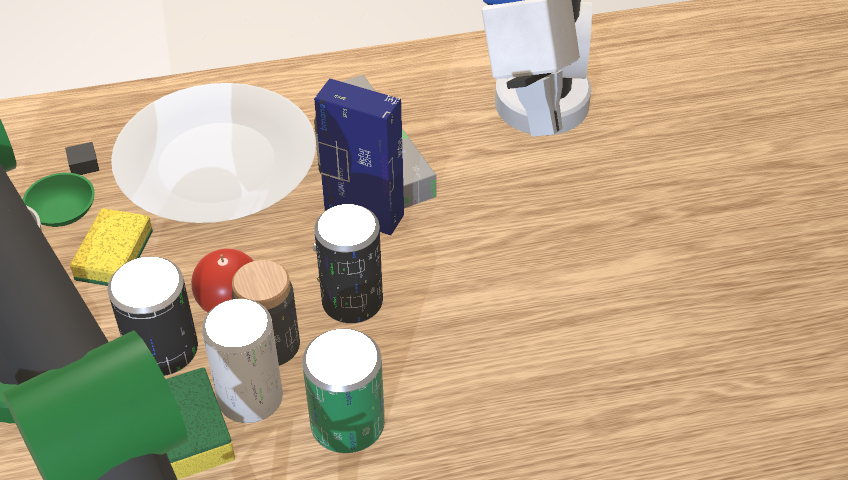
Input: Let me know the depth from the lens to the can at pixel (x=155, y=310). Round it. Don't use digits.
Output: one hundred twenty centimetres
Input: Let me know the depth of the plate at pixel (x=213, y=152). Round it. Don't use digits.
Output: one hundred forty-nine centimetres
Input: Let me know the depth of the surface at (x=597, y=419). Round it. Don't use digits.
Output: one hundred twenty-three centimetres
